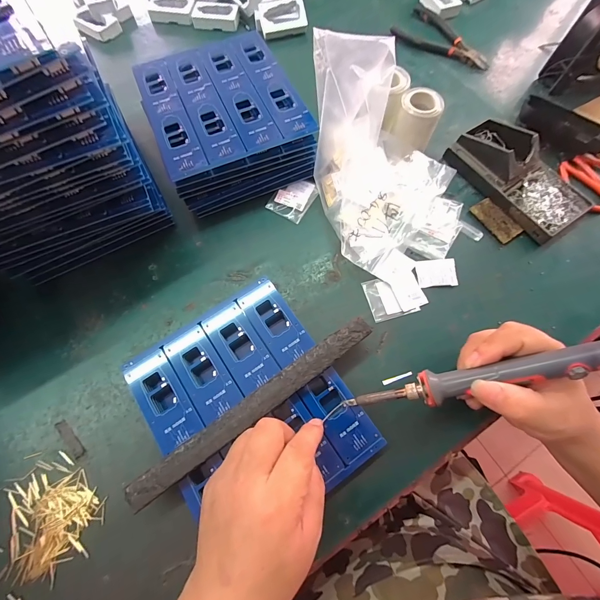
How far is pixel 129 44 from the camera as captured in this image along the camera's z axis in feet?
1.552

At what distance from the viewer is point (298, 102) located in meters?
0.330

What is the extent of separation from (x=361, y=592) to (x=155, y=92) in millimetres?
563

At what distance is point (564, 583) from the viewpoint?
86.2 centimetres

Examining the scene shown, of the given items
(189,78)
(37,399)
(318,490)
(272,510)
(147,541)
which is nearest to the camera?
(272,510)

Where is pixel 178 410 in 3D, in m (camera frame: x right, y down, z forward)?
(-0.109, 0.099, 0.269)

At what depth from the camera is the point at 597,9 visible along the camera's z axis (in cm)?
35.4

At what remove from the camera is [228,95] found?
336 millimetres

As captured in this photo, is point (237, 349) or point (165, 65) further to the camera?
point (165, 65)

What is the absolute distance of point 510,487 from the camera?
0.923 m

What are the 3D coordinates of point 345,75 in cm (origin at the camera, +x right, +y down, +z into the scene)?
(4.6, -22.4, 29.7)

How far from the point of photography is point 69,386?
292 millimetres

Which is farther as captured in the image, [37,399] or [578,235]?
[578,235]

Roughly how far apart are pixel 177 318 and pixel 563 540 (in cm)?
125.2

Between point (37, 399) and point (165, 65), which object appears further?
point (165, 65)

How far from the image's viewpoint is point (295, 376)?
0.853 ft

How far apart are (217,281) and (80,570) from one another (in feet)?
0.897

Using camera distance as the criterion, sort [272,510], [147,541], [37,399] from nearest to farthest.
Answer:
[272,510] < [147,541] < [37,399]

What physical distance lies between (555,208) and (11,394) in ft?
1.985

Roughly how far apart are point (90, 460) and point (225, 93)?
0.400 meters

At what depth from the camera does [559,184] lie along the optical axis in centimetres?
35.6

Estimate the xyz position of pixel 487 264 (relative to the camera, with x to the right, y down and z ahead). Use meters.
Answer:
(0.208, -0.039, 0.332)

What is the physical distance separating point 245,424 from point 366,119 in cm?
32.7
